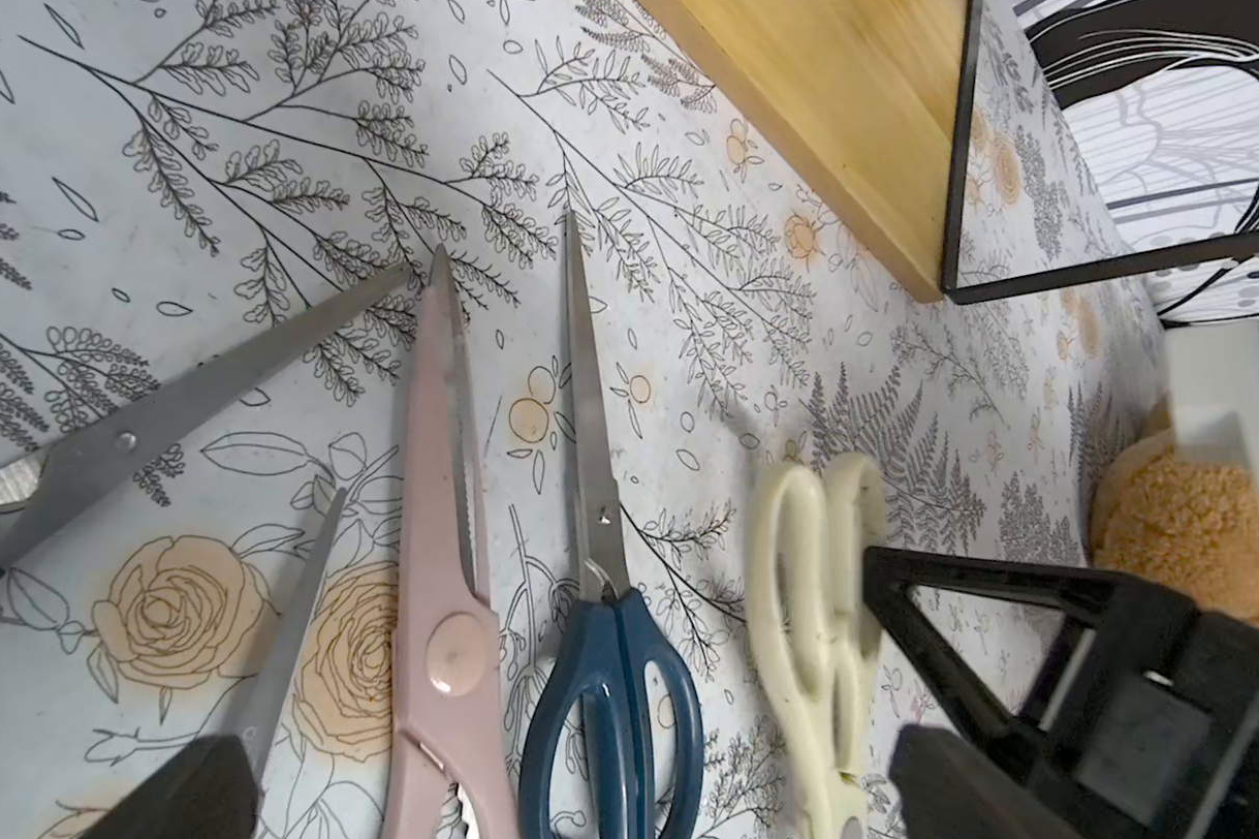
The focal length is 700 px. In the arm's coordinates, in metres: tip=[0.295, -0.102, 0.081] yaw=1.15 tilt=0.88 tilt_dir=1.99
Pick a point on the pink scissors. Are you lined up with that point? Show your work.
Pink scissors: pixel (446, 712)
Where the gripper would land, going straight down: (344, 654)
Offset right in the image: about 0.020 m
Offset up in the image: about -0.013 m
Image right, in the arm's axes = (cos(yaw), sin(yaw)) = (cos(1.15), sin(1.15)) = (0.408, 0.913)
Image up, in the arm's axes = (-sin(yaw), cos(yaw)) = (-0.913, 0.408)
Move = offset right * image right + offset up * image up = 0.020 * (0.408, 0.913) + (-0.013) * (-0.913, 0.408) = (0.020, 0.013) m
New position = tip + move = (0.295, -0.102) + (0.020, 0.013) = (0.315, -0.089) m
Distance to move = sqrt(0.020^2 + 0.013^2) = 0.024 m
Lined up (within 0.02 m)? 0.024 >= 0.02, so no
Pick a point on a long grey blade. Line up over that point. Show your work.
Long grey blade: pixel (102, 454)
Where the gripper would land, going straight down: (344, 654)
Offset right in the image: about -0.048 m
Offset up in the image: about 0.040 m
Image right, in the arm's axes = (cos(yaw), sin(yaw)) = (cos(1.15), sin(1.15)) = (0.408, 0.913)
Image up, in the arm's axes = (-sin(yaw), cos(yaw)) = (-0.913, 0.408)
Move = offset right * image right + offset up * image up = -0.048 * (0.408, 0.913) + 0.040 * (-0.913, 0.408) = (-0.056, -0.028) m
New position = tip + move = (0.295, -0.102) + (-0.056, -0.028) = (0.239, -0.130) m
Distance to move = sqrt((-0.056)^2 + (-0.028)^2) = 0.063 m
Already lined up (within 0.02 m)? 0.063 >= 0.02, so no
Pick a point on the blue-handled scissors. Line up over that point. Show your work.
Blue-handled scissors: pixel (611, 643)
Where the gripper would land, going straight down: (344, 654)
Offset right in the image: about 0.067 m
Offset up in the image: about -0.005 m
Image right, in the arm's axes = (cos(yaw), sin(yaw)) = (cos(1.15), sin(1.15)) = (0.408, 0.913)
Image up, in the arm's axes = (-sin(yaw), cos(yaw)) = (-0.913, 0.408)
Move = offset right * image right + offset up * image up = 0.067 * (0.408, 0.913) + (-0.005) * (-0.913, 0.408) = (0.032, 0.059) m
New position = tip + move = (0.295, -0.102) + (0.032, 0.059) = (0.327, -0.043) m
Distance to move = sqrt(0.032^2 + 0.059^2) = 0.067 m
Already lined up (within 0.02 m)? 0.067 >= 0.02, so no
